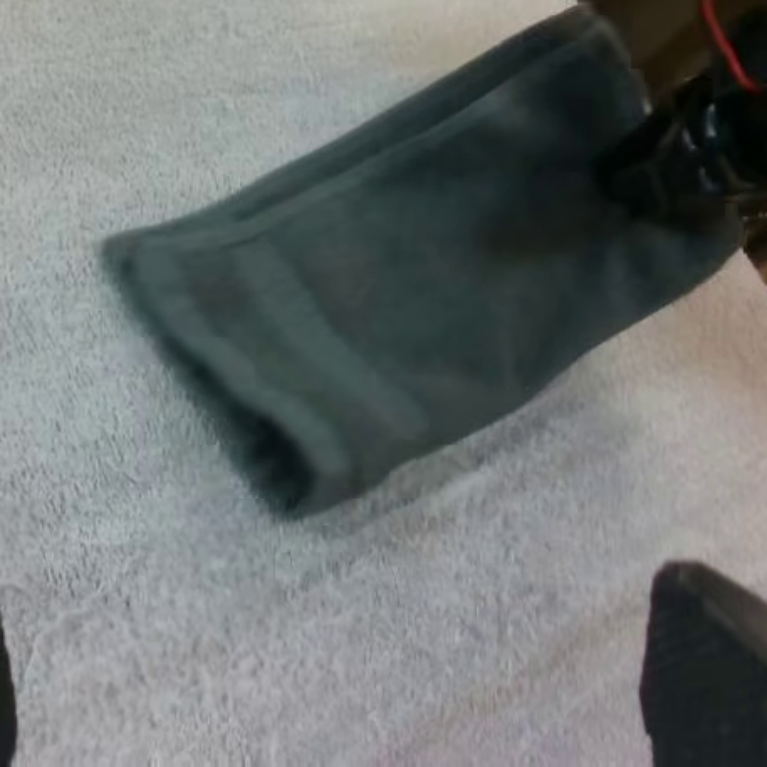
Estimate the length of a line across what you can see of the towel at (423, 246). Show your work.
Real span ≈ 14.9 cm
Opposite edges: (359, 127), (513, 411)
Span in the image = √((513 - 359)² + (411 - 127)²) = 323 px
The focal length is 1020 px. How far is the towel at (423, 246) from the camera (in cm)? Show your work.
Depth = focal length × real span / span in the image = 1020 × 14.9 / 323 = 47.1 cm
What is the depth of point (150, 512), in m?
0.39
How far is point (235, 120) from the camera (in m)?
0.49
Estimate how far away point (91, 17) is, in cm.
47.9
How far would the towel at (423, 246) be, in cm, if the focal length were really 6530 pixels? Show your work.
Depth = focal length × real span / span in the image = 6530 × 14.9 / 323 = 301.2 cm
